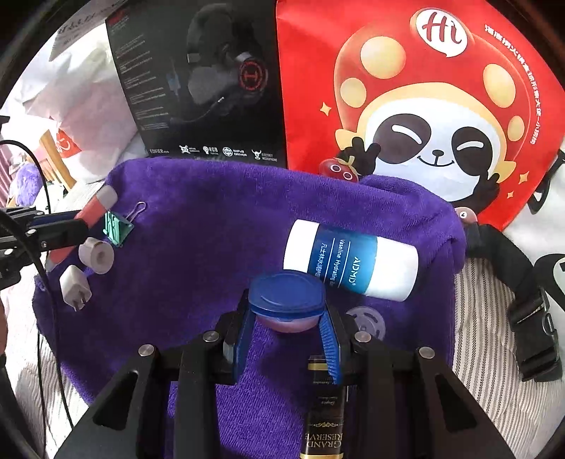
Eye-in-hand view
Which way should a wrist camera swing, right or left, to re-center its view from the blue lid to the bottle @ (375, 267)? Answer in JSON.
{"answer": "right"}
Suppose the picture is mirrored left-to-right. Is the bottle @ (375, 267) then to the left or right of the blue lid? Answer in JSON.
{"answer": "left"}
